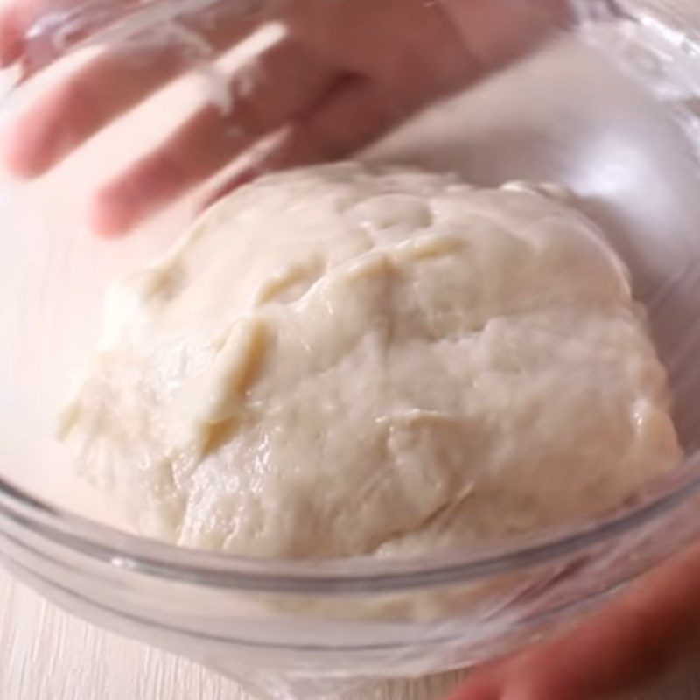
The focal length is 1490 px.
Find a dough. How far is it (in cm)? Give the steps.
Position in the image: (374, 369)
Edges: (77, 395), (650, 352)
Size in pixels = √((650 - 77)² + (395 - 352)²) = 575 px
True size ≈ 16.5 cm
Depth = focal length · true size / size in pixels = 1490 · 16.5 / 575 = 42.8 cm
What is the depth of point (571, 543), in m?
0.354
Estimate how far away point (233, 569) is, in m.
0.353
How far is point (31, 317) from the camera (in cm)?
48.5
